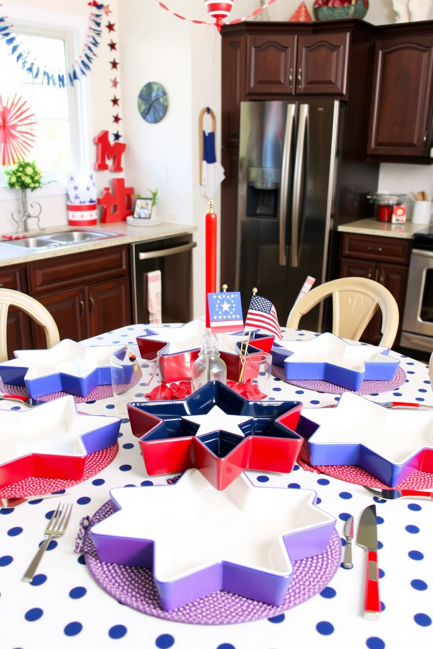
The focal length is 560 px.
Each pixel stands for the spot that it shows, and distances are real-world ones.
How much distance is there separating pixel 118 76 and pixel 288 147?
124 centimetres

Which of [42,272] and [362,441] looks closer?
[362,441]

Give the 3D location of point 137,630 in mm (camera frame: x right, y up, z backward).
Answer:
(-103, -401, -739)

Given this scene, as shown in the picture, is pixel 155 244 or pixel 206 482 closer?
pixel 206 482

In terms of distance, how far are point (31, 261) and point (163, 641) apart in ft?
7.70

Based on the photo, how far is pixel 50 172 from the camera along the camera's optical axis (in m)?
3.56

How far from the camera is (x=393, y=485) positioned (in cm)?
105

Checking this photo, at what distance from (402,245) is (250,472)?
274 centimetres

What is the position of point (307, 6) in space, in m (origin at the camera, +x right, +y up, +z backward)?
(0.65, 2.28, -4.04)

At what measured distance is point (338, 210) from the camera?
363cm

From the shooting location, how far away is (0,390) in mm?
1447

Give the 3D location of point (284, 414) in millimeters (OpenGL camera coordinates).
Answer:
(137, -181, -1130)

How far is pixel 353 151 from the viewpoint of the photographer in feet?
12.0

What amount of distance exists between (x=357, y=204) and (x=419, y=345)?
1.05 metres

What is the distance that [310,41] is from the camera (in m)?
3.44

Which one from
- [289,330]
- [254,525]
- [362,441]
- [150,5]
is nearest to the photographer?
[254,525]

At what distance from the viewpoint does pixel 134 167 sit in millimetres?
3869

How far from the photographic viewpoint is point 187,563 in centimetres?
85

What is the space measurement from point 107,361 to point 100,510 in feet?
2.20

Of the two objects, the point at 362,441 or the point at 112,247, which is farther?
the point at 112,247

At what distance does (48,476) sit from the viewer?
1.08 meters

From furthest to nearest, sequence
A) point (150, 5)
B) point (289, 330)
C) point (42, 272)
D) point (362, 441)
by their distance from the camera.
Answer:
point (150, 5)
point (42, 272)
point (289, 330)
point (362, 441)

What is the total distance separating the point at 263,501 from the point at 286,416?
220 mm
